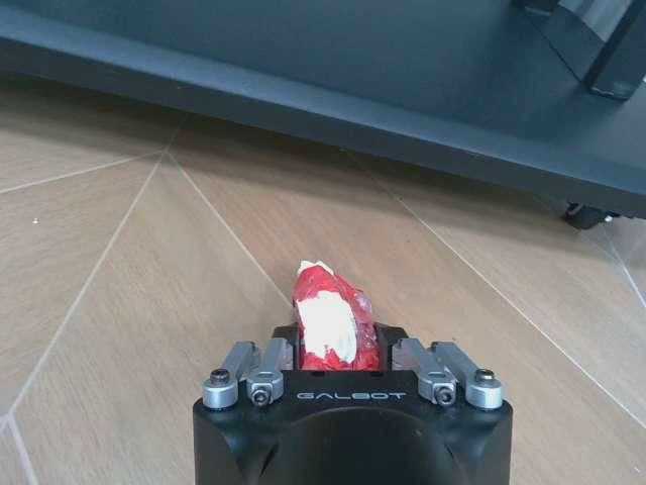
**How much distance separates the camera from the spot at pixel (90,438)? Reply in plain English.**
Somewhere near 16.9 cm.

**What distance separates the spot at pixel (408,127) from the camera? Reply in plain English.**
About 24.3 cm from the camera.

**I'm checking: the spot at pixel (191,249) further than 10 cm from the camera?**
Yes.

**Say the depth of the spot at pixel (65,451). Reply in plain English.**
Depth: 16.4 cm.

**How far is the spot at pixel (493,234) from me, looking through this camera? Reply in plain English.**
About 33.1 cm from the camera.

